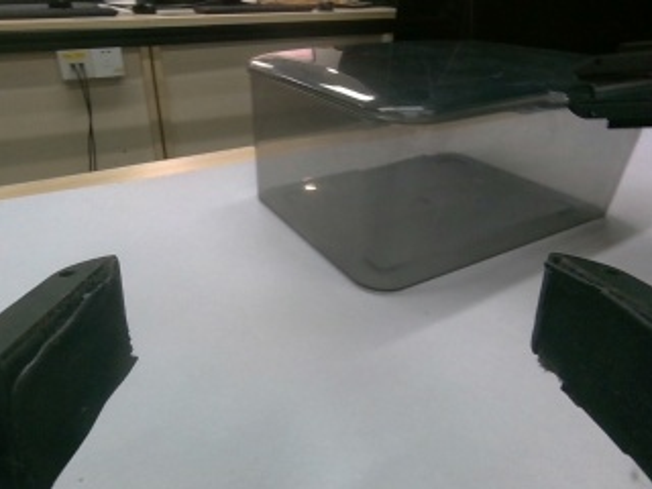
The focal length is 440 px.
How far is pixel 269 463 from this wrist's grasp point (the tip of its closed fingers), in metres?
0.087

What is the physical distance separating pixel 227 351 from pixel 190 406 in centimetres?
3.3

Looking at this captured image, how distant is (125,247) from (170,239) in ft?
0.095

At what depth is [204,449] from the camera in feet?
0.527

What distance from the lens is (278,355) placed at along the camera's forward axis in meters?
0.204

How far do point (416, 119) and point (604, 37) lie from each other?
1.355m

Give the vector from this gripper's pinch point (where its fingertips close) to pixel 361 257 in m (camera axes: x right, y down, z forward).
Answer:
(0.020, 0.000, 0.130)

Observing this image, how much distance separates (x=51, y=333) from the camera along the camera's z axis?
0.063 m

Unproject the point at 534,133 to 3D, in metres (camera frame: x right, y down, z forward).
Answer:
(0.111, -0.059, 0.247)

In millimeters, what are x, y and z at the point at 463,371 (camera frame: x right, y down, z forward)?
(60, 57, 202)

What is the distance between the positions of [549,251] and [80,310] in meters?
0.291

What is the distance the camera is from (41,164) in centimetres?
124.6

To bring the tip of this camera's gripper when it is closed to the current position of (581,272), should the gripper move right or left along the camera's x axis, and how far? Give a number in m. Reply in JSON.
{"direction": "right", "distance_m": 0.049}

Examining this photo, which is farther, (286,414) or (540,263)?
(540,263)

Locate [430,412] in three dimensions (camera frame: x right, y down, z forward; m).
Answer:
(0.042, 0.068, 0.183)

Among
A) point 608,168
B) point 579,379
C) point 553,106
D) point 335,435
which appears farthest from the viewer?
point 608,168

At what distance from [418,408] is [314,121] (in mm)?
155

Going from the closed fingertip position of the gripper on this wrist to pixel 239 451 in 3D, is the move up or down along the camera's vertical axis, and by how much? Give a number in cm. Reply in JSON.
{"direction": "down", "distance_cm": 6.9}

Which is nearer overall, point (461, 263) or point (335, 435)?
point (335, 435)

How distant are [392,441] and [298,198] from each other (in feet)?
0.529

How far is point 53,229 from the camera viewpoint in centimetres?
29.3

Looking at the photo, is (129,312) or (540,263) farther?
(540,263)

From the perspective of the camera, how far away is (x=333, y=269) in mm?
267

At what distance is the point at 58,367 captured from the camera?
6.4 cm

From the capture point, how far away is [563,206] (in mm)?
303

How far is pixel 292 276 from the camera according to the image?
26.0 cm

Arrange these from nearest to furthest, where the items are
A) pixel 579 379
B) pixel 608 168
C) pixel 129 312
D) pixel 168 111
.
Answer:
pixel 579 379 → pixel 129 312 → pixel 608 168 → pixel 168 111
